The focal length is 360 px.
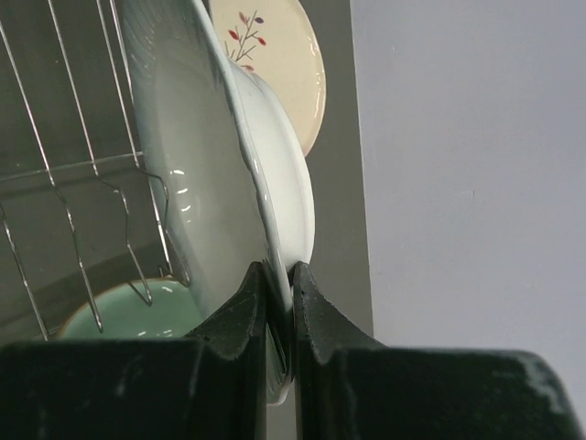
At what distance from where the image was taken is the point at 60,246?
26.7cm

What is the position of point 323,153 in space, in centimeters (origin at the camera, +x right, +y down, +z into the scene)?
(4.4, -9.9, 51.2)

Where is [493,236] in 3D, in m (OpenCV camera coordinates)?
(0.291, 0.020, 0.515)

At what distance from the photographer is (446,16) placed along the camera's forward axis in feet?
1.482

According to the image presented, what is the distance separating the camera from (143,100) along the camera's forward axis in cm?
19.7

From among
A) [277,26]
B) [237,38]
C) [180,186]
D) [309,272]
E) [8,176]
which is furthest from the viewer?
[277,26]

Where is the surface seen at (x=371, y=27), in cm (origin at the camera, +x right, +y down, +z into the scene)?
(11.3, -28.2, 51.3)

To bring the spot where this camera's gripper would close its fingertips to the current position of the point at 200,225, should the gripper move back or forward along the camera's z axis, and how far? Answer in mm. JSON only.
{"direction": "forward", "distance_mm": 56}

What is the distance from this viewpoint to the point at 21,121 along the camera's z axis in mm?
239

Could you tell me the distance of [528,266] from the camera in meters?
0.500

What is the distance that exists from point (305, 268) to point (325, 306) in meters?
0.040

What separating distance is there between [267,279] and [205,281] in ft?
0.305

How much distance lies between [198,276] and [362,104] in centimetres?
44.8

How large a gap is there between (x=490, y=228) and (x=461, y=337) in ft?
0.692

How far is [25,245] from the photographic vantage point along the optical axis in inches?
9.82

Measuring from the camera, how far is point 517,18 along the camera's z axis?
1.341ft

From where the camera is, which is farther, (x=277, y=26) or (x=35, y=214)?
(x=277, y=26)

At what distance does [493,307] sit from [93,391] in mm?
630

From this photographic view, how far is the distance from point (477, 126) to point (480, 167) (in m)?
0.056

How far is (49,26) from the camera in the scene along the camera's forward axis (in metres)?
0.243

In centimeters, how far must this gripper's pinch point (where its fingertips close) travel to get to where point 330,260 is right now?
42.1

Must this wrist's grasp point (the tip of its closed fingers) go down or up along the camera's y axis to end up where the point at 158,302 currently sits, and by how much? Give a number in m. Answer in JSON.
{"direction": "down", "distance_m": 0.040}

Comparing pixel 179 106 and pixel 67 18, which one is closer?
pixel 179 106

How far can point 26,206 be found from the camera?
0.247 meters

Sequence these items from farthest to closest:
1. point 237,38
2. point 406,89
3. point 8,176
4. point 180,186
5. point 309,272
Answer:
1. point 406,89
2. point 237,38
3. point 8,176
4. point 180,186
5. point 309,272

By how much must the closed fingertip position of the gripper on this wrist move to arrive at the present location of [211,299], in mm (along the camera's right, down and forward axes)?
(-43, 23, 54)

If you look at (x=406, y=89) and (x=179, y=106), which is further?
(x=406, y=89)
